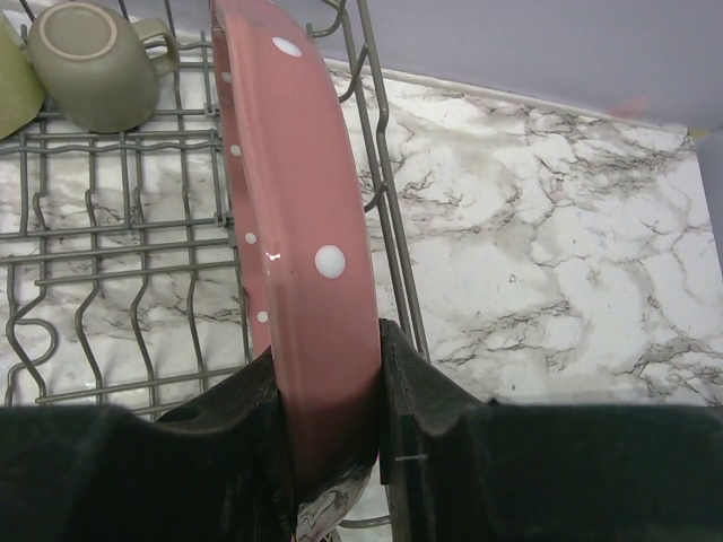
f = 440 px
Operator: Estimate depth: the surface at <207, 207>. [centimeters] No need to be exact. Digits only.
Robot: 31
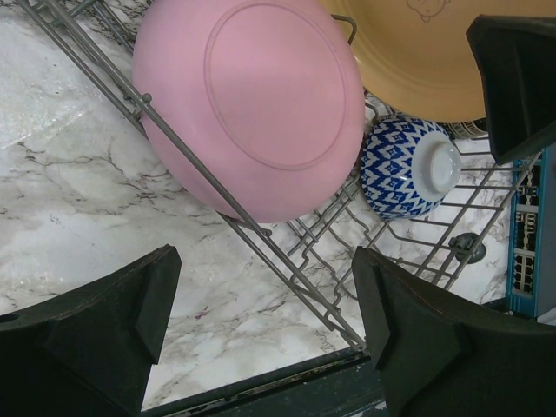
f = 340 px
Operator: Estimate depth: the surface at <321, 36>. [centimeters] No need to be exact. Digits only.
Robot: 27
